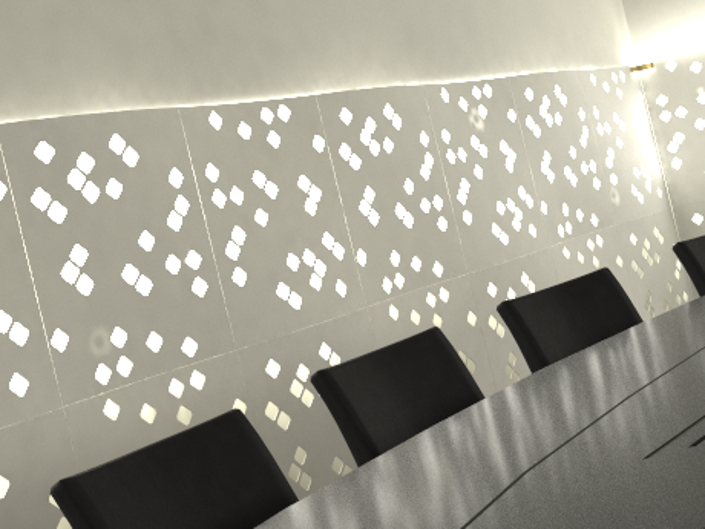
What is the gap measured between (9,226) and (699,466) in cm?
201

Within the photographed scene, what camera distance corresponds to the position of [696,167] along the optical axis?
231 inches

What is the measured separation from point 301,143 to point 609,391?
204 cm

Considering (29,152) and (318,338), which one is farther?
(318,338)

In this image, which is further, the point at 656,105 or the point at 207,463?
the point at 656,105

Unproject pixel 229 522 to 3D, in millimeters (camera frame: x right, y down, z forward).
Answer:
(-184, 386, 2082)

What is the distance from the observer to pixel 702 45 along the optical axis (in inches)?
233

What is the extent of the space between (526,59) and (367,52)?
107 centimetres

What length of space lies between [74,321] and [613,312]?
49.8 inches

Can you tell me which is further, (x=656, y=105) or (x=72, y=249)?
(x=656, y=105)

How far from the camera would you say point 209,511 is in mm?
2066

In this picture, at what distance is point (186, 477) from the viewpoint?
207 cm

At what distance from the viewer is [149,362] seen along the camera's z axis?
337 centimetres

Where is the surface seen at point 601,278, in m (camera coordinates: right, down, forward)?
(0.61, 0.03, 3.28)

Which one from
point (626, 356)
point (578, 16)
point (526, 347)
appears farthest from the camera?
point (578, 16)

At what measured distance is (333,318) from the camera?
12.8ft

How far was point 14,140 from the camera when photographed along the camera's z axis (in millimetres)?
3128

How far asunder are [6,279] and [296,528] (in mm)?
1568

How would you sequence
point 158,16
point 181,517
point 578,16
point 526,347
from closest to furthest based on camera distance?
point 181,517 → point 526,347 → point 158,16 → point 578,16

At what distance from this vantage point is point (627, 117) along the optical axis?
5794 millimetres

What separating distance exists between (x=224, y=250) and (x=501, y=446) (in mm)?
1867

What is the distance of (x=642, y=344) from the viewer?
2.52 meters

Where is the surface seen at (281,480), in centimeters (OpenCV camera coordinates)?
(-11, 34, 219)
